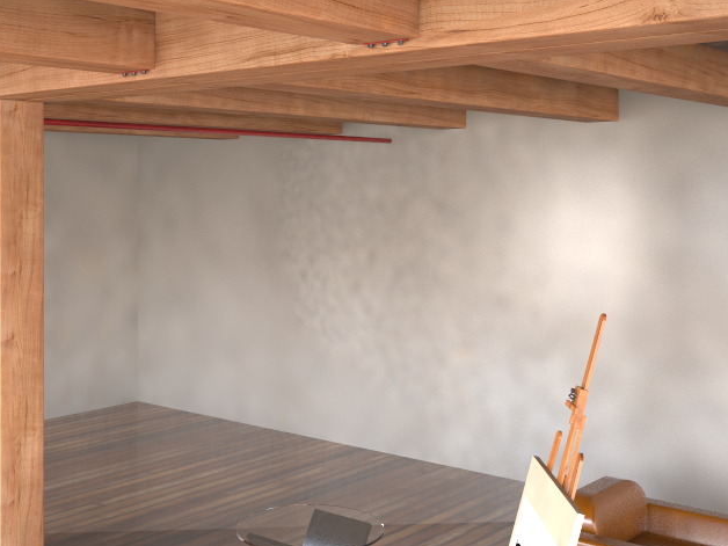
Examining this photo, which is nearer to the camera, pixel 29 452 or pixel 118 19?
pixel 118 19

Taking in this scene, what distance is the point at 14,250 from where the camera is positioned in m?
5.74

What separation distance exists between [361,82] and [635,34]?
260 centimetres

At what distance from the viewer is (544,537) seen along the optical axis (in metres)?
3.60

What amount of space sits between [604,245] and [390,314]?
2.33 metres

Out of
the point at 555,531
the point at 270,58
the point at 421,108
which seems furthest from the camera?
the point at 421,108

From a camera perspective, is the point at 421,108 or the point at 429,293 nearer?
the point at 421,108

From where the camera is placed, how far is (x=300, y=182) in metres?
10.7

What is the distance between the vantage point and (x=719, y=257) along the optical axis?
26.5 ft

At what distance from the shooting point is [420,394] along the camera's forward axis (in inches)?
390

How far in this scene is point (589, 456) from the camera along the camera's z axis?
8.88m

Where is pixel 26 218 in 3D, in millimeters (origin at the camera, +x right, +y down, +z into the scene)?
(-1933, -309, 5783)

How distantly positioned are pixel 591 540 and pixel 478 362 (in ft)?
11.4

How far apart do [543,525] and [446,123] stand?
5905 mm

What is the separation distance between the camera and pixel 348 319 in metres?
10.4

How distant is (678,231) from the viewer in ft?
27.1

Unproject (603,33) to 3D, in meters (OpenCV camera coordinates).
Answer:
(0.78, -0.78, 3.34)

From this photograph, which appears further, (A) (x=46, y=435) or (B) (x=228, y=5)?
(A) (x=46, y=435)

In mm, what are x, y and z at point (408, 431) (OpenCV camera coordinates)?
(419, 1507, 10027)

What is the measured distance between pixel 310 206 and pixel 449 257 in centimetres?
177

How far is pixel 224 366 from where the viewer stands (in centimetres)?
1155

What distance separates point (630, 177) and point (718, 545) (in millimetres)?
3118

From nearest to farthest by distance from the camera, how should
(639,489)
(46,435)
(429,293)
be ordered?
(639,489) → (429,293) → (46,435)
